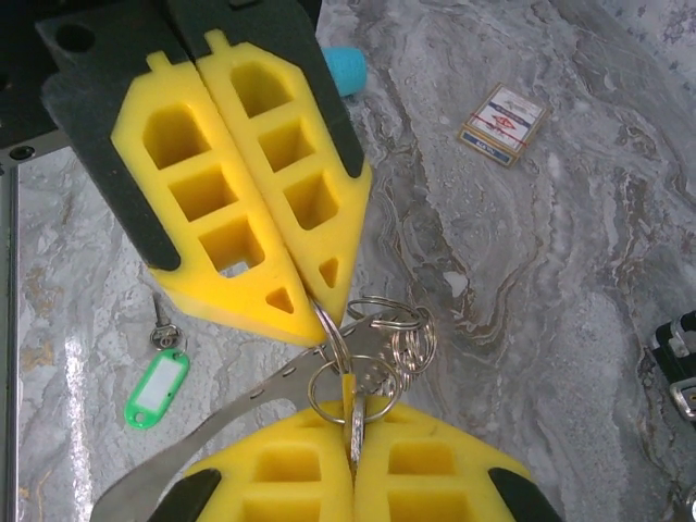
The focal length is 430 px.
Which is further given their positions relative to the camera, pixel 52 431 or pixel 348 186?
pixel 52 431

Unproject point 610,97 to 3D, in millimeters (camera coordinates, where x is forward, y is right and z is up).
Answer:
(479, 298, 187)

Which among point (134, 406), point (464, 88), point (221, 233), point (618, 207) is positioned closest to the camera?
point (221, 233)

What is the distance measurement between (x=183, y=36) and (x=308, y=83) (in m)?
0.025

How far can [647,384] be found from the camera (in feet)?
1.003

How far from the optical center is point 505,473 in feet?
0.202

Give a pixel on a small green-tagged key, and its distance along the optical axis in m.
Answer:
(157, 388), 0.252 m

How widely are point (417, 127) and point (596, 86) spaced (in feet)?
0.813

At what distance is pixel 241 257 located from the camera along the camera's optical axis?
99 millimetres

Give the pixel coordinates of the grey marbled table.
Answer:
(522, 271)

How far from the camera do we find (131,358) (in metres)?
0.261

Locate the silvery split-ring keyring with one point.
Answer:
(405, 346)

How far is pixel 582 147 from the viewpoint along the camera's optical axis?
1.403 ft

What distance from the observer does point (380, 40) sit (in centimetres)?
46.6

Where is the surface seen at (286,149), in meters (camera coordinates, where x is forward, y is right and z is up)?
(0.093, -0.014, 0.025)

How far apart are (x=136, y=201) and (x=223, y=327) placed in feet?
0.704

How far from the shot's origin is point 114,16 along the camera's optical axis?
3.11 inches

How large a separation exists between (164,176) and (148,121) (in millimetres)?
10

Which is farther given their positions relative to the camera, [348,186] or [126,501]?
[126,501]

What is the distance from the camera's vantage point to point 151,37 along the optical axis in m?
0.080
